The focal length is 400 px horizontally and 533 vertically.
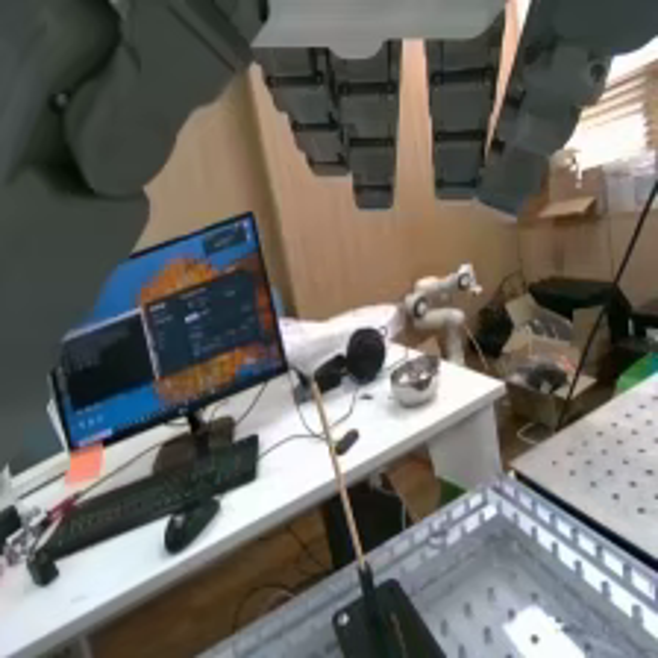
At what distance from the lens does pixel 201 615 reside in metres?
1.709

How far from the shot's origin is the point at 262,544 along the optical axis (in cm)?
198.9

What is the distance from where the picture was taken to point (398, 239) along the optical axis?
109.87 inches

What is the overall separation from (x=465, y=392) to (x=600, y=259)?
2455 mm

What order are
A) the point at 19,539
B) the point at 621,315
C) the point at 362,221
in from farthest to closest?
the point at 362,221 → the point at 621,315 → the point at 19,539

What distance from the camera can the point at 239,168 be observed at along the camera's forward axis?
264.4 cm

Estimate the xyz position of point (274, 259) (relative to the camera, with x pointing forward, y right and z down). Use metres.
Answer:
(2.734, -0.397, -0.345)

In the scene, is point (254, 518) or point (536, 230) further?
point (536, 230)

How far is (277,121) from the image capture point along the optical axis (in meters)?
2.451

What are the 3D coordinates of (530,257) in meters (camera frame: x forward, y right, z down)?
(3.262, 1.602, -0.433)

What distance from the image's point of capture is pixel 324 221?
2.585 metres

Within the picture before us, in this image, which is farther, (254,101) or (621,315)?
(254,101)

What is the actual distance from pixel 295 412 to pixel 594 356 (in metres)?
1.824

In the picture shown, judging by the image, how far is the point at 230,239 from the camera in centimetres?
102.6

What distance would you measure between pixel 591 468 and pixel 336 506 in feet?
2.475

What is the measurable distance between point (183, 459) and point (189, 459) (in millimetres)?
21

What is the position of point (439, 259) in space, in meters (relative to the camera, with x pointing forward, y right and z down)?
(3.145, 0.826, -0.398)

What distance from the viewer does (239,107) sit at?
8.577 ft

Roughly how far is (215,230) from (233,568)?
54.40 inches

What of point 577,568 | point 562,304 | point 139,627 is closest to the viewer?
point 577,568

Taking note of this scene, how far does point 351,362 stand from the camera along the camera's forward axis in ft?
3.502

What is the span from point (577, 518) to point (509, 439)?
188.3cm

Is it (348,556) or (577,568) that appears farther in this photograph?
(348,556)
